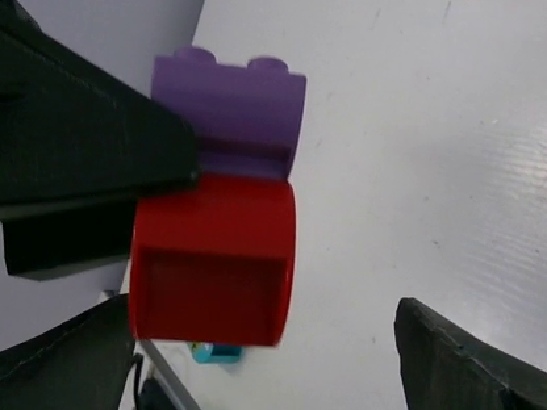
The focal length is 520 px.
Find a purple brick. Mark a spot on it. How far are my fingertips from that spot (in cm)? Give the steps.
Where the fingertips would meet: at (263, 310), depth ≈ 14.9 cm
Purple brick: at (243, 111), depth ≈ 10.6 cm
Ahead = object depth − fingertip depth = 10.6 − 14.9 = -4.3 cm
Right of the fingertips ≈ -0.3 cm
Down from the fingertips ≈ -4.6 cm
Distance = √(ahead² + right² + down²) = √((-4.3)² + (-0.3)² + (-4.6)²) = 6.3 cm
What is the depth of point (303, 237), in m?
0.414
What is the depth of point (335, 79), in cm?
41.1
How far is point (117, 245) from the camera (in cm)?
15.0
